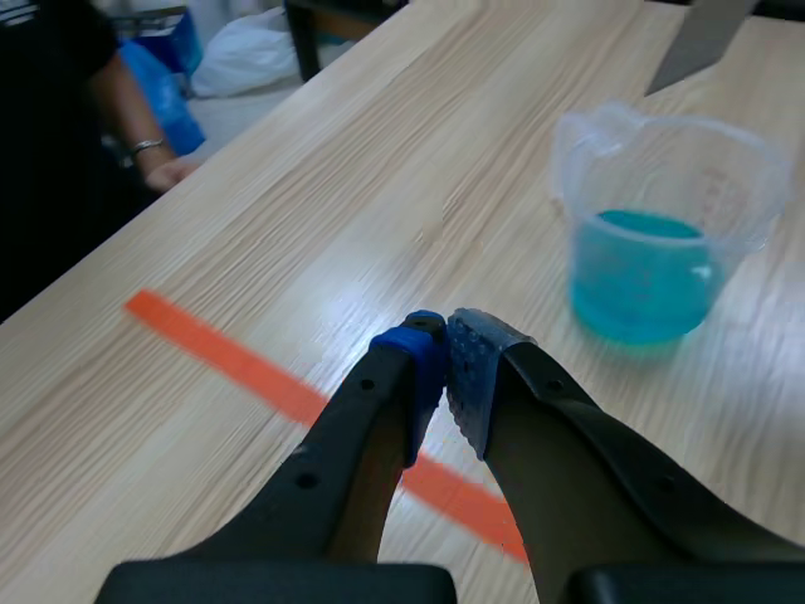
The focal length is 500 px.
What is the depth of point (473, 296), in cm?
30.1
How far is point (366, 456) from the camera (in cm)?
7.4
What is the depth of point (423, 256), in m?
0.32
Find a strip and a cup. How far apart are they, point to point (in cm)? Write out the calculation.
Strip: pixel (457, 497), depth ≈ 23.3 cm
Cup: pixel (669, 198), depth ≈ 26.8 cm
Offset across the image ≈ 19.2 cm
Depth offset = 26.8 − 23.3 = 3.5 cm
Total distance = √(offset across the image² + depth offset²) = √(19.2² + 3.5²) = 19.5 cm
